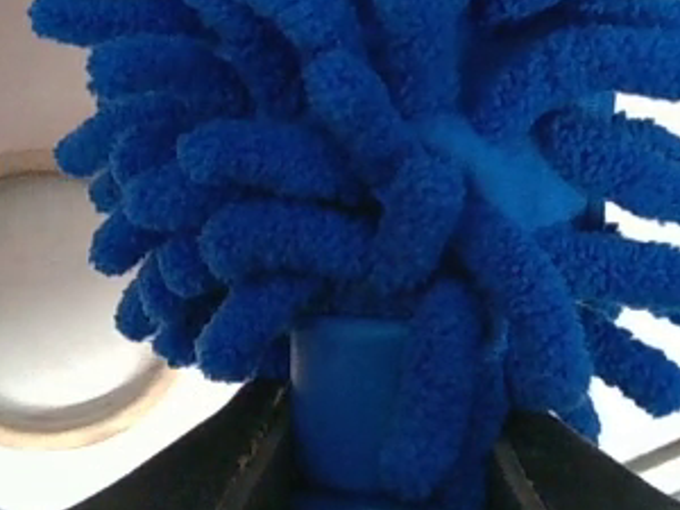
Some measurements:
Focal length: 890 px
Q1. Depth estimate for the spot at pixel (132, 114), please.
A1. approx. 11.8 cm

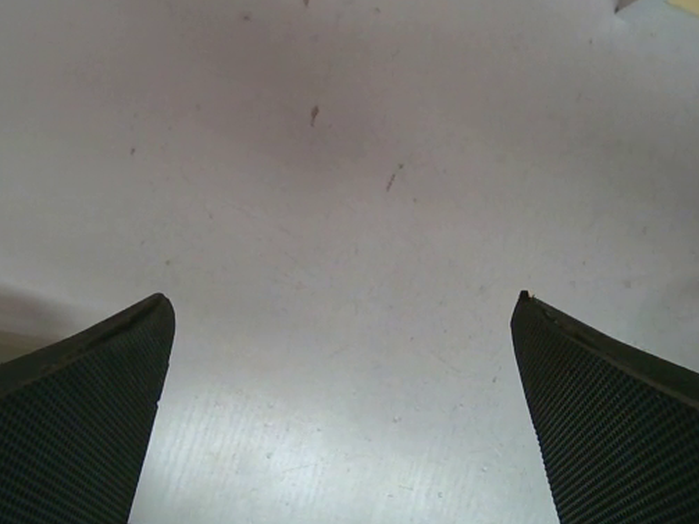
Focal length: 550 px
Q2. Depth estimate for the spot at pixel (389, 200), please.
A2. approx. 30.7 cm

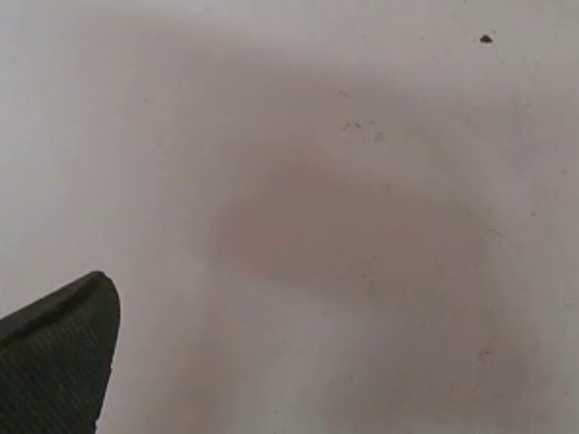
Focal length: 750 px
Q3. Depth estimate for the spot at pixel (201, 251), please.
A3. approx. 20.1 cm

